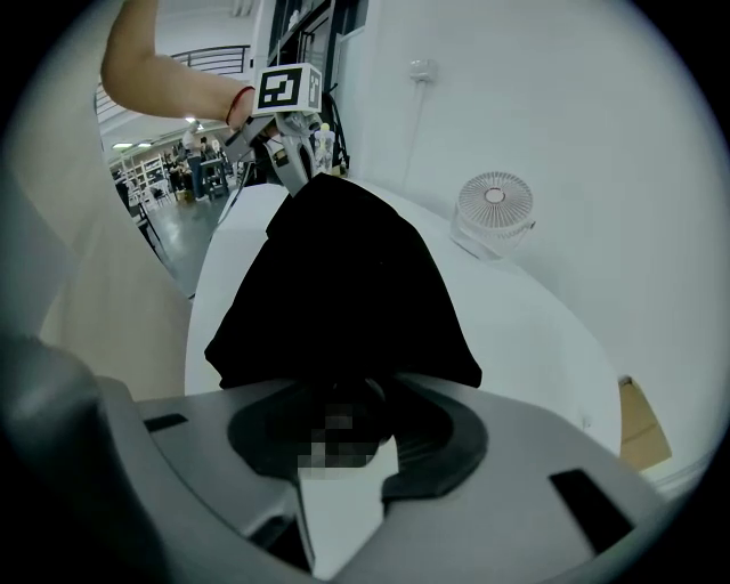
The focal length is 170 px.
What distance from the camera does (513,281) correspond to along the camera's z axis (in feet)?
0.908

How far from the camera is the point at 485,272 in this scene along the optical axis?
283 mm

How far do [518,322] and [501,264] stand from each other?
17.9 cm

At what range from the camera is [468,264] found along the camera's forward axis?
29.4 cm

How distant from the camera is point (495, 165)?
35.6cm

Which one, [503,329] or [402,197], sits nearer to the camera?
[503,329]

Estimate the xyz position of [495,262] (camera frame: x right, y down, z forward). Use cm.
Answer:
(28.9, -5.5, 31.6)

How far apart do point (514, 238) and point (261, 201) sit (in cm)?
61.9

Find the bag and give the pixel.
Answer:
[342,291]

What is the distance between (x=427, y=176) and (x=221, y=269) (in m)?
0.673

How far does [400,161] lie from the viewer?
597mm

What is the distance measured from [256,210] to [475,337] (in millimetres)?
511

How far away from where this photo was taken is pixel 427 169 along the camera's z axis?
53.2 centimetres

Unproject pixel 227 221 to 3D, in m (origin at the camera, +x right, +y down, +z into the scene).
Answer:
(-0.305, -0.151, 0.319)

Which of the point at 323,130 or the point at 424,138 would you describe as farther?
the point at 323,130

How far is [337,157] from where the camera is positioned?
0.819 m

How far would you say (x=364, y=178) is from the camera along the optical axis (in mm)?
782
